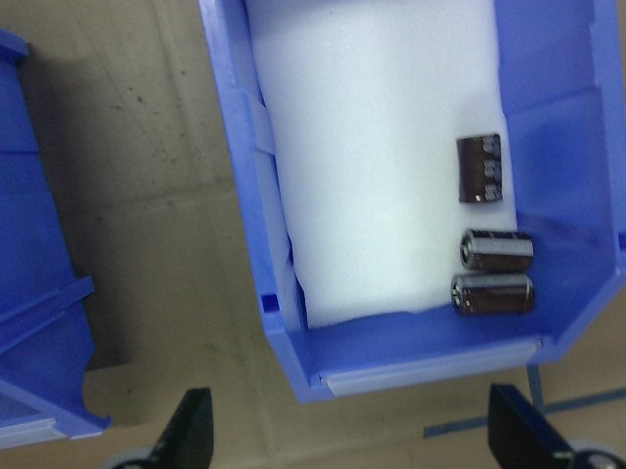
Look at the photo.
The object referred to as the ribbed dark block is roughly 0.046 m long.
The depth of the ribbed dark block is 0.315 m.
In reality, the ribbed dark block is 0.028 m wide.
